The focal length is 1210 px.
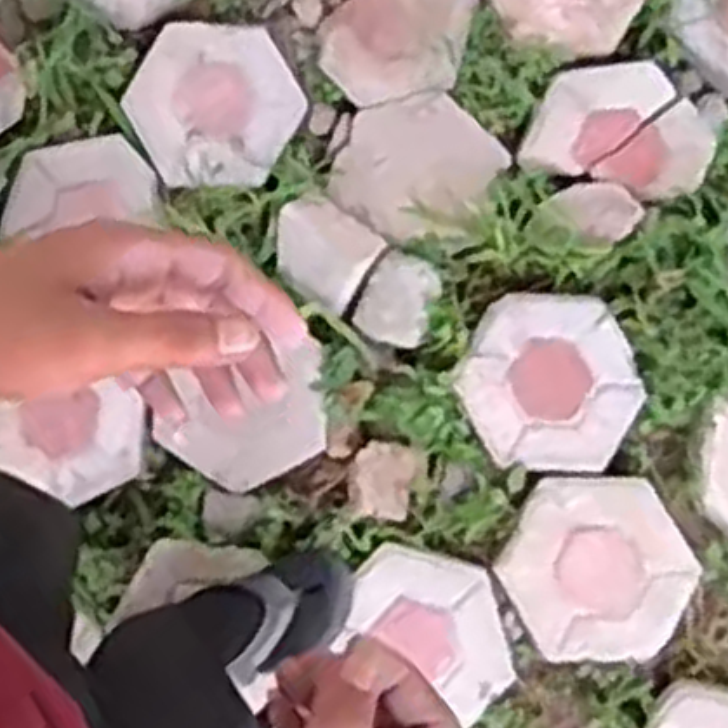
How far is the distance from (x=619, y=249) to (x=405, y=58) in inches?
13.50

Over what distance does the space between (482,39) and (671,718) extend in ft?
2.620

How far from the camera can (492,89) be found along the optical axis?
1465mm

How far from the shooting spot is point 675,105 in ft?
4.825

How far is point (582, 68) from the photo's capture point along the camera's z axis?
57.98 inches

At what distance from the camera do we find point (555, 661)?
1425 mm

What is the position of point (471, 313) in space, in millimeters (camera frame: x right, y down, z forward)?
(125, -63, 1457)

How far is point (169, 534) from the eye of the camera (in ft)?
4.651

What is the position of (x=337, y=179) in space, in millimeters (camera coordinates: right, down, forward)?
(-32, -225, 1461)

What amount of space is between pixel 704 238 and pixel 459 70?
35.1cm

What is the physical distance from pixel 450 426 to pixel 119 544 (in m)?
0.409

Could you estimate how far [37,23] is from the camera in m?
1.434

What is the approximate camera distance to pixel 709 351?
1433 mm

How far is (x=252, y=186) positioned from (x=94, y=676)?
2.067 feet

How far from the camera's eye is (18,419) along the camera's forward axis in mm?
1383

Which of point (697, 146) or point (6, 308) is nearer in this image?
point (6, 308)

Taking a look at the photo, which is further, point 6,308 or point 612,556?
point 612,556

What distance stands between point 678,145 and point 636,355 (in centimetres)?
26.1

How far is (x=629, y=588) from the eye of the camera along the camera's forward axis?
1.427 metres

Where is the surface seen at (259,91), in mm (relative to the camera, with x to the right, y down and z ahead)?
(-127, -334, 1451)
